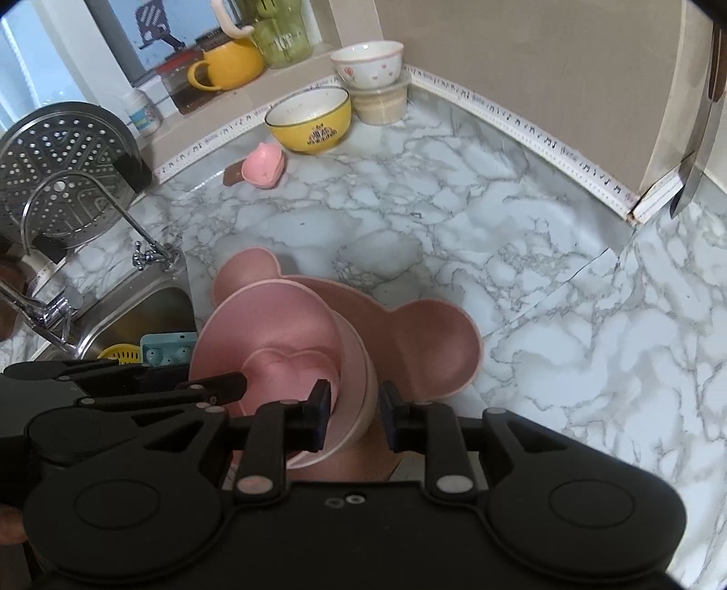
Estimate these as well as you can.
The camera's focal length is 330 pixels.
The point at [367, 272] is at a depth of 349 mm.
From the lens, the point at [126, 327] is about 462 mm away.
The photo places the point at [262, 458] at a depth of 66 mm.
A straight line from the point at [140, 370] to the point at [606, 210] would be 425 mm long.
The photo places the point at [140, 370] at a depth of 175 mm.
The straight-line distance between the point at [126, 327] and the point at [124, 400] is 431 mm.
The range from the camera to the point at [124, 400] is 125 mm.
